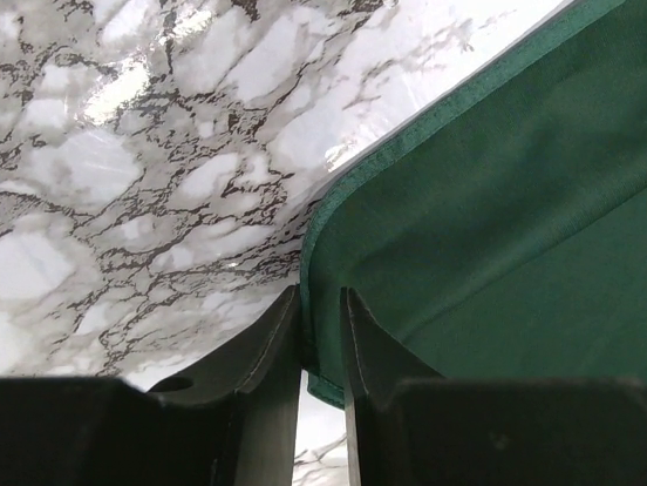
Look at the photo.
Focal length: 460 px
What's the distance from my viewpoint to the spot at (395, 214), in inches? 6.0 inches
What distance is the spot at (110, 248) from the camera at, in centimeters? 14.9 centimeters
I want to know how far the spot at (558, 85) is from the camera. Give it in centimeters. 14.0 centimeters
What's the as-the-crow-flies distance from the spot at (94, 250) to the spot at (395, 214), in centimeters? 9.8 centimeters
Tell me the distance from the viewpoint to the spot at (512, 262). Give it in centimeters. 16.7 centimeters
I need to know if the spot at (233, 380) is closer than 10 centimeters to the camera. Yep
